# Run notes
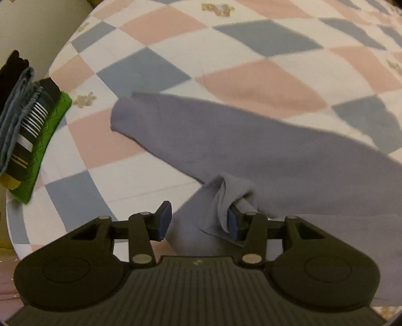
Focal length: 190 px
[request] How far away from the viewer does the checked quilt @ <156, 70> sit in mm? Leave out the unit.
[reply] 317
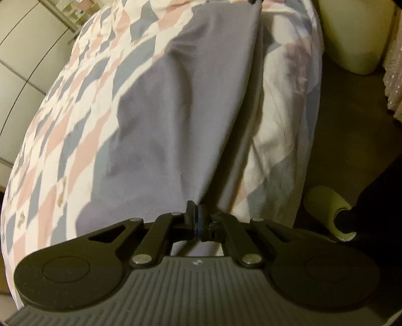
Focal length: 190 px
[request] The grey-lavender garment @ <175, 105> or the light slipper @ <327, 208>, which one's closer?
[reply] grey-lavender garment
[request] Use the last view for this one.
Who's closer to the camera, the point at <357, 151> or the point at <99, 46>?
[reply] point at <357, 151>
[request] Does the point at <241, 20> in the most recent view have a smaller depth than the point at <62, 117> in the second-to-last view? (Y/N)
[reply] Y
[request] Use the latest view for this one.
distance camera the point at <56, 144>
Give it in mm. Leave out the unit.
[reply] 452
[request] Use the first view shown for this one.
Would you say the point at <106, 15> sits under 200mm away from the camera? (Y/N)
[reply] N
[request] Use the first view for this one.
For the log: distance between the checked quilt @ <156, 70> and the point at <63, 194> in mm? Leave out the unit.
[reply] 289
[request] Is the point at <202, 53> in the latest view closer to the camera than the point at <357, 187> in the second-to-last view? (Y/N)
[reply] N
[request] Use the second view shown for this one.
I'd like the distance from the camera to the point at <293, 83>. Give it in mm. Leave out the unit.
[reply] 215
